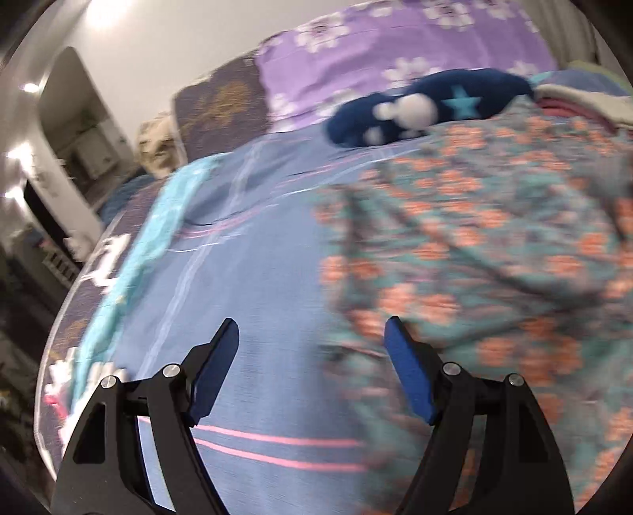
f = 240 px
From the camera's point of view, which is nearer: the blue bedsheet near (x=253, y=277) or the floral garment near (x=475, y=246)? the floral garment
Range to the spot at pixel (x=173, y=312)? 27.0 cm
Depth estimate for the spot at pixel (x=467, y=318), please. 10.4 cm
